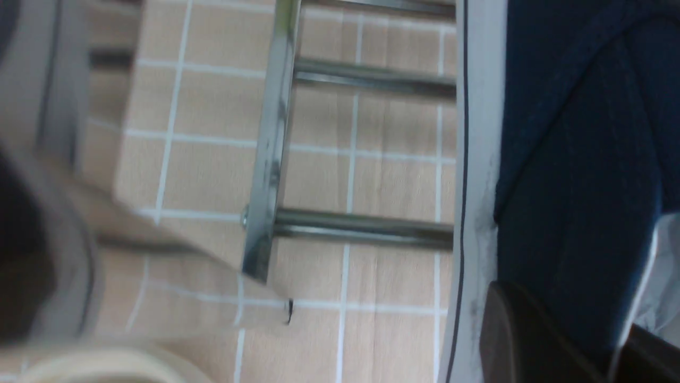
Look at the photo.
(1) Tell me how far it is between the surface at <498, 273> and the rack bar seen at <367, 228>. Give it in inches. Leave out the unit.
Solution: 2.9
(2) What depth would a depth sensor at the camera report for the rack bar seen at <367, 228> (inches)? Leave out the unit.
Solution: 7.2
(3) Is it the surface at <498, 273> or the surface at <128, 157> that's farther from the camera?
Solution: surface at <128, 157>
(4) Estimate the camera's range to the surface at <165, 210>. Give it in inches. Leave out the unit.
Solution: 9.8
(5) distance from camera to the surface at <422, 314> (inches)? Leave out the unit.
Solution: 9.7
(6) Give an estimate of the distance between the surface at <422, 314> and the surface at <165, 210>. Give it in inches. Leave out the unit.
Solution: 5.6
